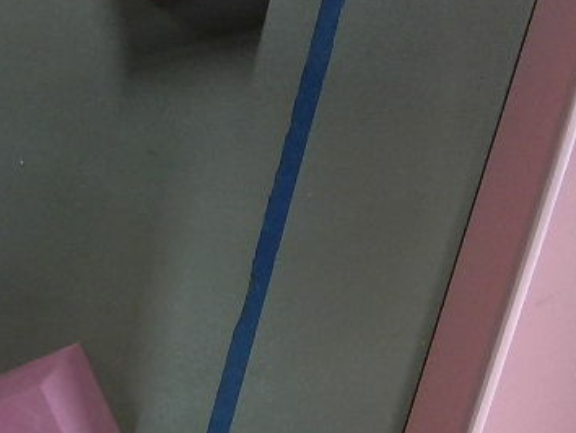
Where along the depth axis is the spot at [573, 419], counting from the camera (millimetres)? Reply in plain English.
The spot at [573, 419] has a depth from the camera of 351 mm.
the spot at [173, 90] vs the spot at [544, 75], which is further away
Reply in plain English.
Between the spot at [173, 90] and the spot at [544, 75], the greater distance from the camera belongs to the spot at [173, 90].
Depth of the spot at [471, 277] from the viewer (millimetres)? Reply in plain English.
The range from the camera to the spot at [471, 277] is 306 mm.
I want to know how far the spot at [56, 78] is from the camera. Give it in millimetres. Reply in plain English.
The camera is separated from the spot at [56, 78] by 333 mm.
